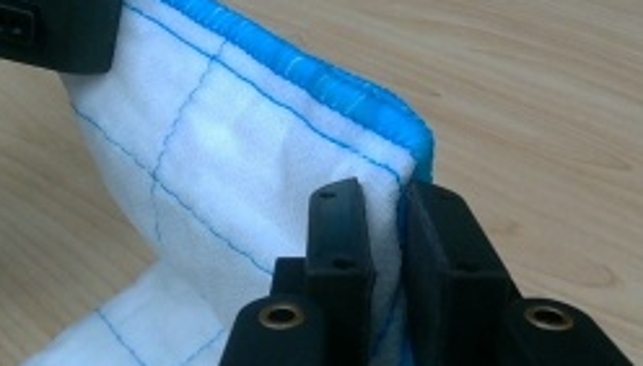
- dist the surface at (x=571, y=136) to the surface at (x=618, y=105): 36 millimetres
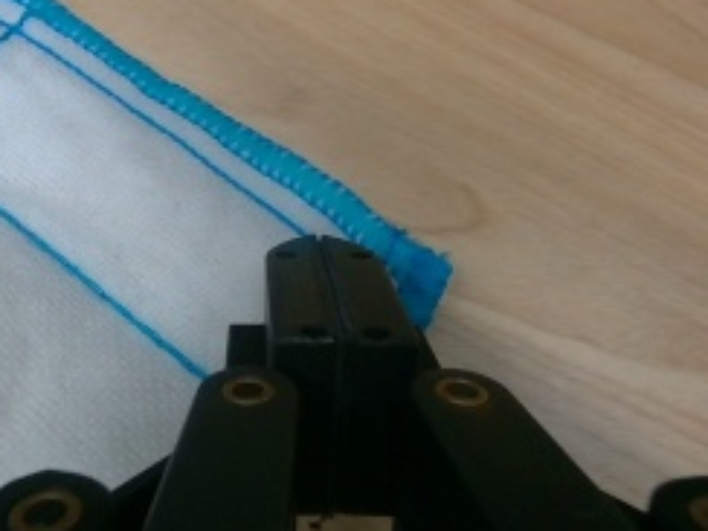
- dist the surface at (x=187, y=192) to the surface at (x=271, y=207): 16 millimetres
